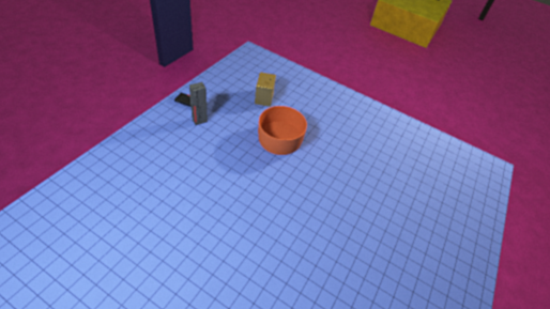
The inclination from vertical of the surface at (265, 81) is 89 degrees.
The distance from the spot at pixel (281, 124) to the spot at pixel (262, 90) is 10.2 centimeters.
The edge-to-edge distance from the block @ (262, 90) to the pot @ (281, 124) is 5.8 centimeters.
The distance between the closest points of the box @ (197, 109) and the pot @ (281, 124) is 12.7 centimeters.
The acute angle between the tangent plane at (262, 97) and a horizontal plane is 90 degrees.
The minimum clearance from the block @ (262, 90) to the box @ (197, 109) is 13.7 centimeters.
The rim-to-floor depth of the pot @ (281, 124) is 5.1 centimeters.
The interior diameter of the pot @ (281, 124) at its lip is 11.1 centimeters.
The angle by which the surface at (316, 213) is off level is 0 degrees.
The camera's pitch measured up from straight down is 40 degrees.
